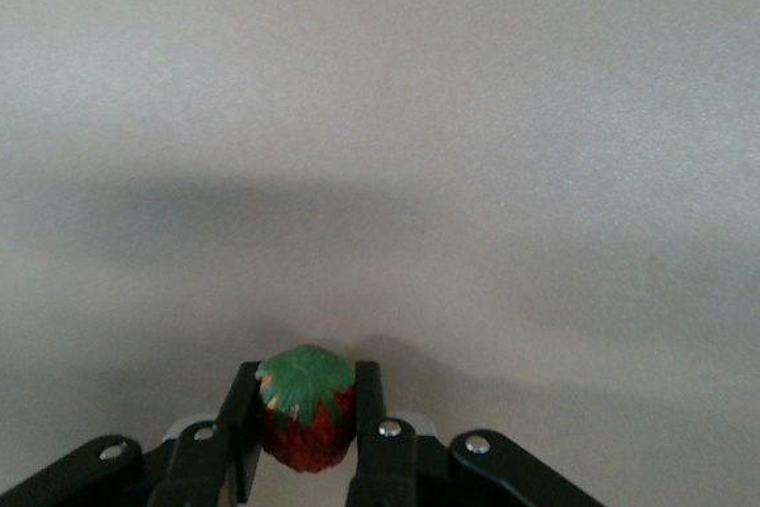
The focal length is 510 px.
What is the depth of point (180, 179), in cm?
18.9
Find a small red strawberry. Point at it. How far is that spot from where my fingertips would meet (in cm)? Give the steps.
Where the fingertips would meet: pixel (309, 389), depth ≈ 16.4 cm
Small red strawberry: pixel (306, 389), depth ≈ 13.7 cm
Forward = object depth − fingertip depth = 13.7 − 16.4 = -2.7 cm
Right of the fingertips ≈ 0.1 cm
Down from the fingertips ≈ -1.0 cm
Distance = √(forward² + right² + down²) = √((-2.7)² + 0.1² + (-1.0)²) = 2.9 cm
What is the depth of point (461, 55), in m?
0.17
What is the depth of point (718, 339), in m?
0.15
